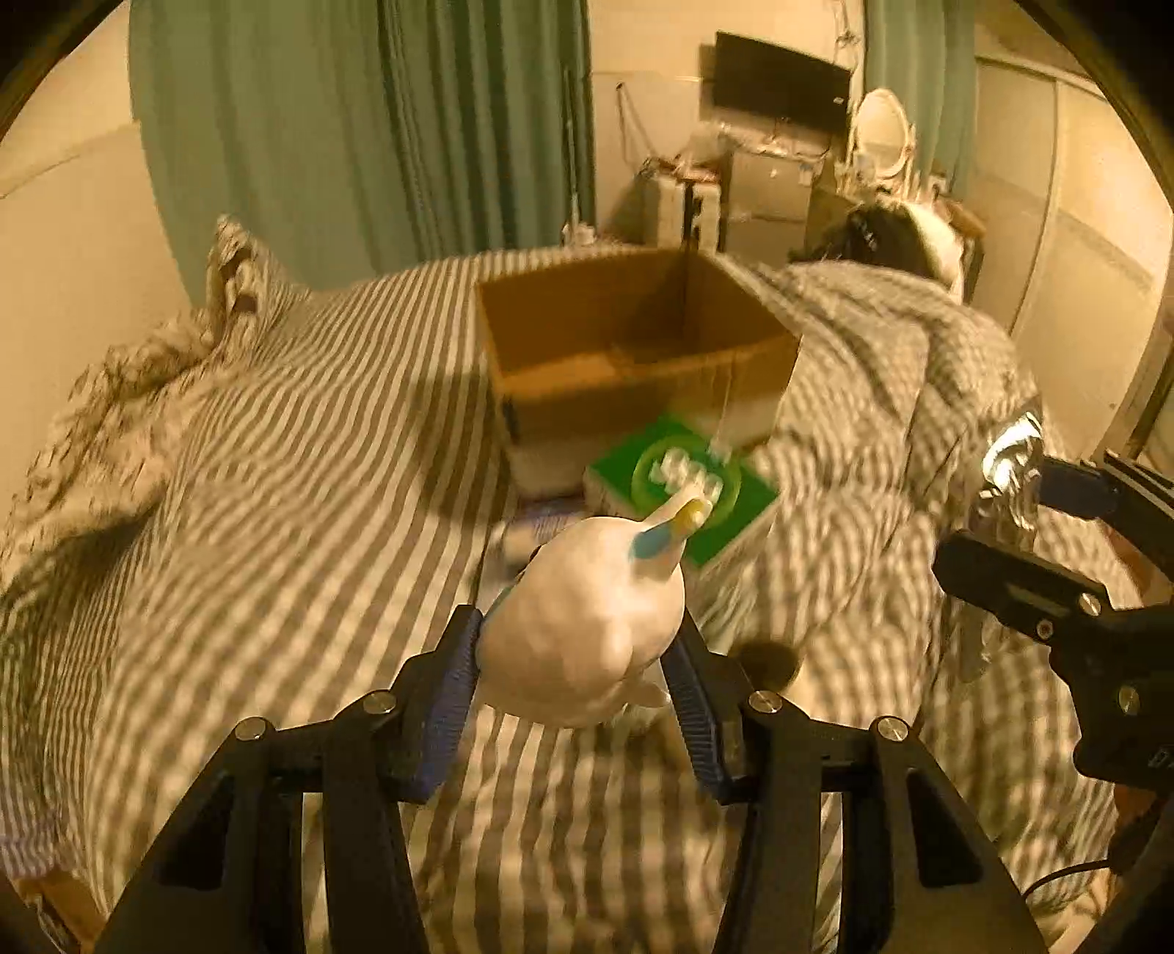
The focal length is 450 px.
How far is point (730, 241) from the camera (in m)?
1.63
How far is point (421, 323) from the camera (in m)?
0.53
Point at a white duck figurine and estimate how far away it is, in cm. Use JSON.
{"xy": [569, 643], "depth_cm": 9.2}
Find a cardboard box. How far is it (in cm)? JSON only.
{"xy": [593, 346], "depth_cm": 45.0}
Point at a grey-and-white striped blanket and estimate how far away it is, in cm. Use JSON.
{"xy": [328, 492], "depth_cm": 31.4}
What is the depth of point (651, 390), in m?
0.27
